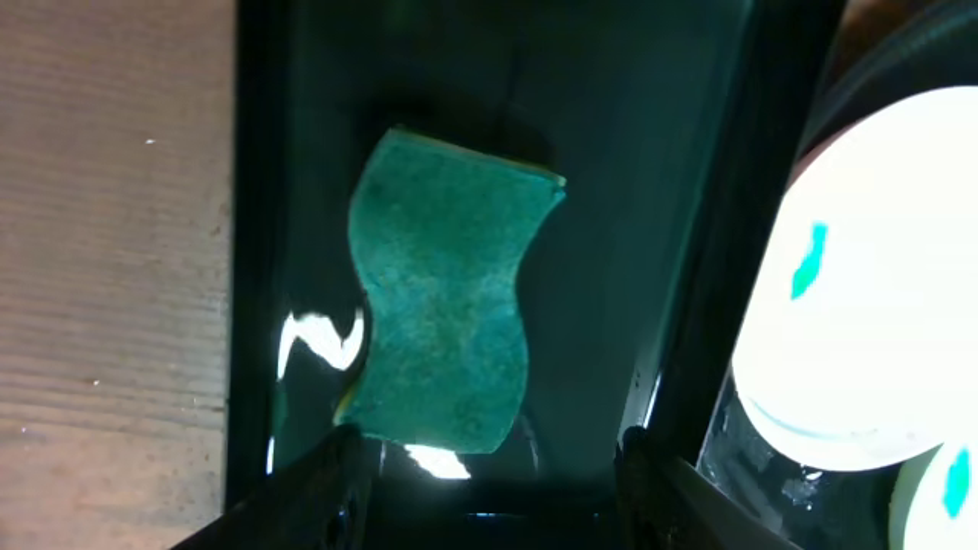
How far forward until the jaws are level with the sponge at (453, 205) in inches? Just the number.

3.5

Need to align with the sponge at (453, 205): what's my horizontal and vertical correction in inches?

0.5 to the left; 0.8 up

